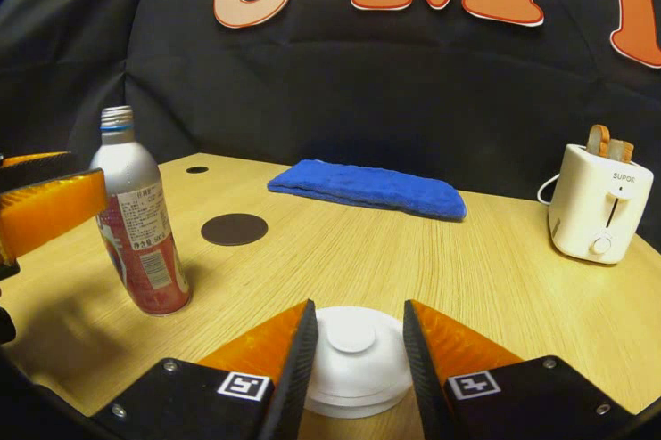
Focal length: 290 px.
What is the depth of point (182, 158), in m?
0.74
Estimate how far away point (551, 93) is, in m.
0.44
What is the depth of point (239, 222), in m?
0.41
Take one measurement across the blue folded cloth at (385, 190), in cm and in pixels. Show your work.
Real size ≈ 37.2 cm
Edges: (282, 173), (463, 203)
Size in the image = √((463 − 282)² + (203 − 173)²) = 183 px
